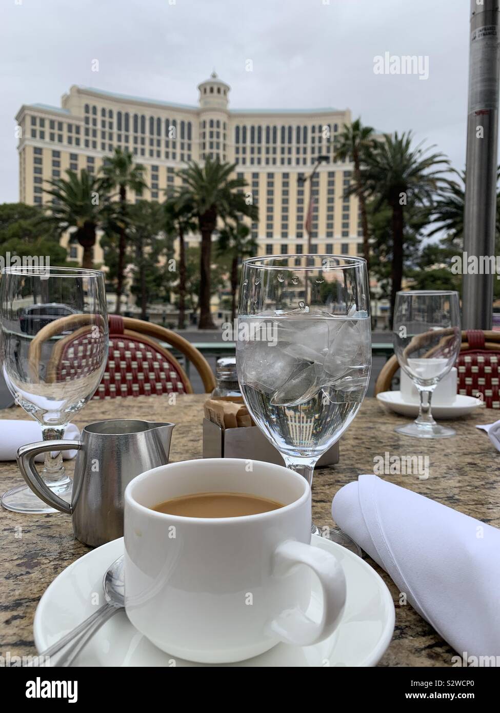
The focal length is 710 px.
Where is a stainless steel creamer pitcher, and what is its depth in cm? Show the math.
Location: (100, 473)
Endpoints: (53, 507), (173, 424)
Size in the image = √((173 - 53)² + (507 - 424)²) = 146 px
Actual size ≈ 8.8 cm
Depth = focal length · actual size / size in the image = 710 · 8.8 / 146 = 42.8 cm
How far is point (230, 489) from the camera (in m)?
0.366
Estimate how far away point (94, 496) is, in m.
0.422
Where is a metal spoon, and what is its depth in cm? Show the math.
Location: (94, 620)
Endpoints: (56, 665), (122, 556)
Size in the image = √((122 - 56)² + (665 - 556)²) = 127 px
Actual size ≈ 5.7 cm
Depth = focal length · actual size / size in the image = 710 · 5.7 / 127 = 31.9 cm
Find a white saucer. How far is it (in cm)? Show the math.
Location: (138, 652)
Endpoints: (36, 614), (392, 623)
Size in the image = √((392 - 36)² + (623 - 614)²) = 356 px
Actual size ≈ 15.9 cm
Depth = focal length · actual size / size in the image = 710 · 15.9 / 356 = 31.7 cm
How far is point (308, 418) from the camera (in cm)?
41.6
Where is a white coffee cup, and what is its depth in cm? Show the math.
Location: (226, 565)
Endpoints: (126, 524), (342, 610)
Size in the image = √((342 - 126)² + (610 - 524)²) = 232 px
Actual size ≈ 9.7 cm
Depth = focal length · actual size / size in the image = 710 · 9.7 / 232 = 29.7 cm
